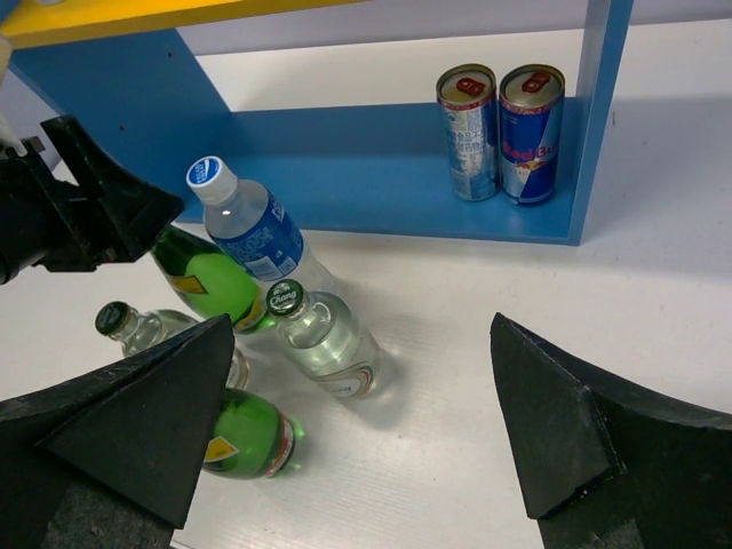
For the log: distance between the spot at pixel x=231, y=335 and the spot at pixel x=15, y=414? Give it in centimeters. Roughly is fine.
That's roughly 8 cm.
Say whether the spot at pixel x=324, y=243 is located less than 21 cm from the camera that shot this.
no
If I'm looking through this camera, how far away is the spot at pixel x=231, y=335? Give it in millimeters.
About 150 mm.
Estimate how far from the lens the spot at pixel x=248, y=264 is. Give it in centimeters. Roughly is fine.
Around 38 cm.
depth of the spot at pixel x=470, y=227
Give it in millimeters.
474 mm, roughly.
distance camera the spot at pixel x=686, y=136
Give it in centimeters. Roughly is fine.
The spot at pixel x=686, y=136 sits about 47 cm away.
